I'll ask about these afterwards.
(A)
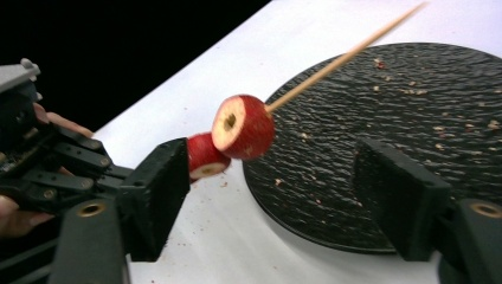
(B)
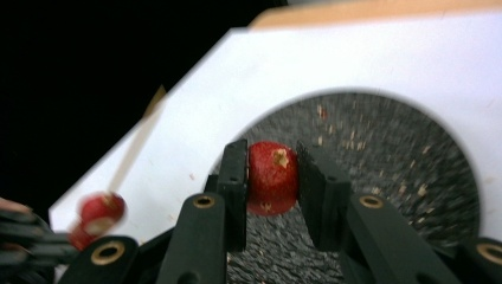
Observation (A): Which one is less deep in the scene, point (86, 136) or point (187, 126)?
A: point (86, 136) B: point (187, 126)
A
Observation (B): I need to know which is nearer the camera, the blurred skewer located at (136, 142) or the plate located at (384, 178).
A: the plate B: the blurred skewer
A
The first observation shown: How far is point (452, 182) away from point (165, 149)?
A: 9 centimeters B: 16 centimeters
B
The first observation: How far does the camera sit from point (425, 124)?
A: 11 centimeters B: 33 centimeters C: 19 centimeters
C
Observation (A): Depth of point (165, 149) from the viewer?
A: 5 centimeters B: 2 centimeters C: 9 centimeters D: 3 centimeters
C
